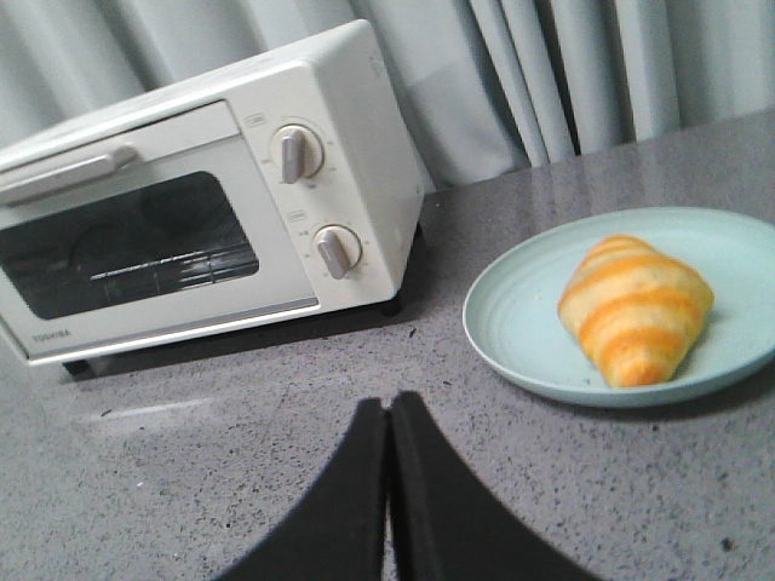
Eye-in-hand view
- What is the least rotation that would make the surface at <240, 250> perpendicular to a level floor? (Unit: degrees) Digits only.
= 1
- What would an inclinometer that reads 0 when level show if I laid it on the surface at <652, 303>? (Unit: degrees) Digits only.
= 29
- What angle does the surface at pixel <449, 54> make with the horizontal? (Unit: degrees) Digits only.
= 86
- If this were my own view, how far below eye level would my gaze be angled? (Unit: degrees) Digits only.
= 27
